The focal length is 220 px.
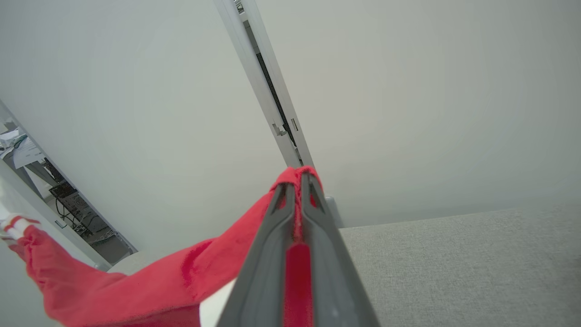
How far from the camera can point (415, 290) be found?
0.865 feet

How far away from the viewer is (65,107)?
2.399 feet

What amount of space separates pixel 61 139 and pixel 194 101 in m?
0.64

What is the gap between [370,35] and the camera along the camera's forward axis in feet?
1.50

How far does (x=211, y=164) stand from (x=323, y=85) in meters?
0.43

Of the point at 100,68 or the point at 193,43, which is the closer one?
the point at 193,43

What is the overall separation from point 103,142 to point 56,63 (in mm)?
272

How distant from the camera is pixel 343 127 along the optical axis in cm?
56.9

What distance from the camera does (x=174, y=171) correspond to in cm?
77.5

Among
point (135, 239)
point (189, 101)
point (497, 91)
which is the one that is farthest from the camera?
point (135, 239)

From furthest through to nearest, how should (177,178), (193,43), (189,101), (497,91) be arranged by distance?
(177,178) > (189,101) > (193,43) > (497,91)

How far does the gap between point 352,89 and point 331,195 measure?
0.32 meters

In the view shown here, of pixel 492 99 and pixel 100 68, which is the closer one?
pixel 492 99

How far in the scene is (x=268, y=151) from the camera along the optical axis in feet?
2.14

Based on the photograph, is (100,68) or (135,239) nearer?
(100,68)

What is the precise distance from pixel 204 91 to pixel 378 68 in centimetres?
43.9

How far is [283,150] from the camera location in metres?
0.64

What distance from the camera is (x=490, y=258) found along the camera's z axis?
0.27m

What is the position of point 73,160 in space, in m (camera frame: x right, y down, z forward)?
(-0.855, -0.012, 0.861)

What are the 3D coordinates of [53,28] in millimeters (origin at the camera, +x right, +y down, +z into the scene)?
(-678, -390, 600)

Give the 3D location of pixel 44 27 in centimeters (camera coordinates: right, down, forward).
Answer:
(-71.3, -39.8, 60.3)

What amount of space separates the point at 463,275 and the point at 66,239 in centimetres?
115.2

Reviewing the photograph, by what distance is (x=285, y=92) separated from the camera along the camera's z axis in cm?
55.6
